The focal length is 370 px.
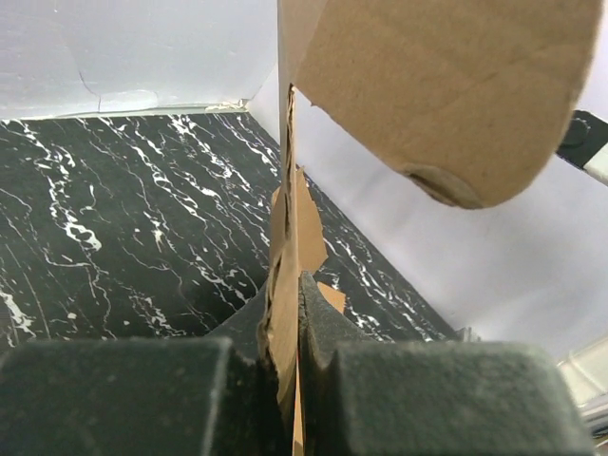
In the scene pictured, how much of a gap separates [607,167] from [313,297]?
1.425ft

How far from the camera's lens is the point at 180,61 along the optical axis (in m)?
0.635

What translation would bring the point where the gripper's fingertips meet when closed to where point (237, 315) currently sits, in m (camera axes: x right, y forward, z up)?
(-0.013, -0.057, -0.002)

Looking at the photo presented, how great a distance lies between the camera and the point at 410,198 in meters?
0.817

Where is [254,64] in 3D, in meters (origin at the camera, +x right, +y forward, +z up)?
(-0.094, 0.812, 0.364)

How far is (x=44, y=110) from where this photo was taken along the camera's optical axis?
47.7 centimetres

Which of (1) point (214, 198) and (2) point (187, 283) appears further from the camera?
(1) point (214, 198)

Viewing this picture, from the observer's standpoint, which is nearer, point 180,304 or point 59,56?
point 180,304

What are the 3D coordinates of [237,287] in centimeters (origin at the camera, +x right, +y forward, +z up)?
(-7.8, 49.2, -7.5)

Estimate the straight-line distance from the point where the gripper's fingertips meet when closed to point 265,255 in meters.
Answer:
0.427

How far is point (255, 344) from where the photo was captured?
77mm

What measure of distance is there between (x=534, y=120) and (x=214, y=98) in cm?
81.4

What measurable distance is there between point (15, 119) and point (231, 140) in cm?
36.5

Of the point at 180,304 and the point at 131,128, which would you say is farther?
the point at 131,128

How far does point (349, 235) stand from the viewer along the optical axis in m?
0.788

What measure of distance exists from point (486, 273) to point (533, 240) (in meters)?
0.112

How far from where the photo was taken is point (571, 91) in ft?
0.160

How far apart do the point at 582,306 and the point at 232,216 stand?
2.330ft

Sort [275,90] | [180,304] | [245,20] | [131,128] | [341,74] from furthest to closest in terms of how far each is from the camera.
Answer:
[275,90]
[245,20]
[131,128]
[180,304]
[341,74]

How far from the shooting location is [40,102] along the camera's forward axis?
0.473m

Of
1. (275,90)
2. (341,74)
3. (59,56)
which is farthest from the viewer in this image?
(275,90)

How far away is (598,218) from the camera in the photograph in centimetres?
68.1

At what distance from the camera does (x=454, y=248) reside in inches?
31.80

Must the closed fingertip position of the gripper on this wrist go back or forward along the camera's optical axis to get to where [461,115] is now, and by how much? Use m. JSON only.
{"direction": "back", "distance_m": 0.094}

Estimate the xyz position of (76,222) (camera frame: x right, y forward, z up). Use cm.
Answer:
(-24.1, 40.4, 0.8)

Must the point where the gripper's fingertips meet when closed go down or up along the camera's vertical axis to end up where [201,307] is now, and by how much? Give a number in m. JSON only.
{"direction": "down", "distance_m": 0.071}

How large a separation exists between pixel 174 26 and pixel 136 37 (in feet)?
0.218
